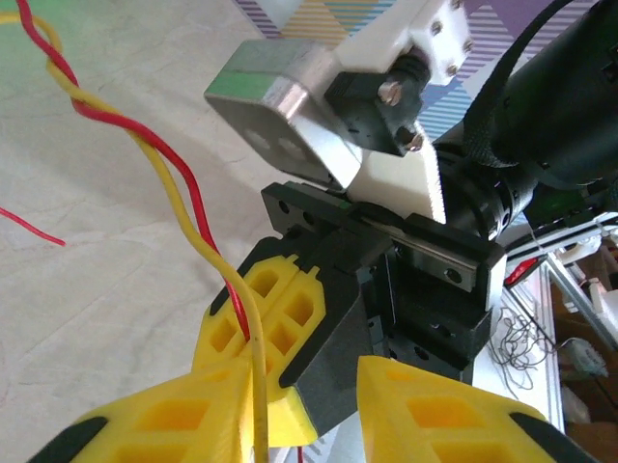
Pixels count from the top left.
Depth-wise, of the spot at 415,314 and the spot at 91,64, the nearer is the spot at 415,314.
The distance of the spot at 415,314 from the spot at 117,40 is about 41.9 centimeters.
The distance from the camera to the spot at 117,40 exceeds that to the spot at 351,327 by 27.5 centimeters.
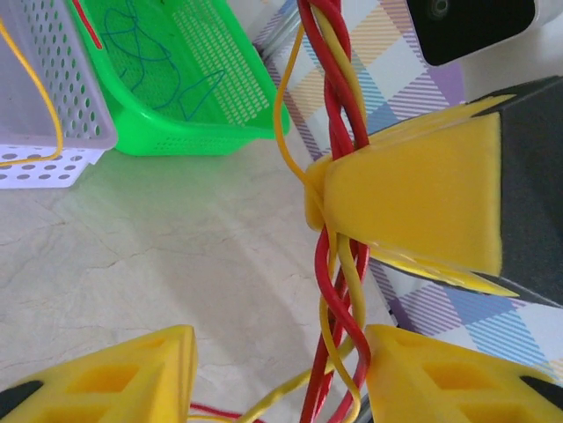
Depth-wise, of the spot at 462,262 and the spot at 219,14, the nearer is the spot at 462,262.
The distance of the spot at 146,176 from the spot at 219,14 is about 30.5 centimeters.
